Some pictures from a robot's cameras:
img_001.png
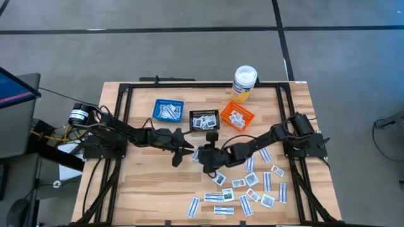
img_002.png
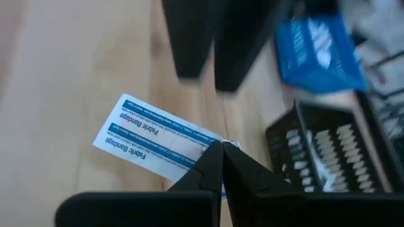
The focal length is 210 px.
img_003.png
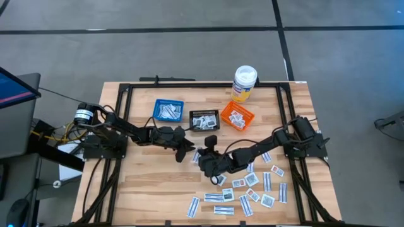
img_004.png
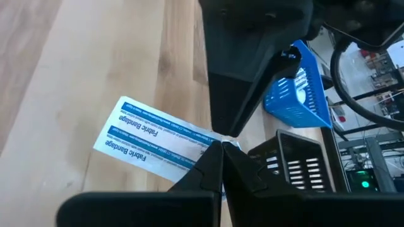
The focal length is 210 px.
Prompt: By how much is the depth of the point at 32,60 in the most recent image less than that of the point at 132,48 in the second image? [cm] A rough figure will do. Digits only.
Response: 4

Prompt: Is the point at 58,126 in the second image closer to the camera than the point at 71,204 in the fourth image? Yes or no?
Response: no

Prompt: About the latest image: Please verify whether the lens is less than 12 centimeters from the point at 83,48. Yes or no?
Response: no

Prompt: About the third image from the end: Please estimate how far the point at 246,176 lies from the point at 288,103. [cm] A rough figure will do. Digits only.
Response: 22

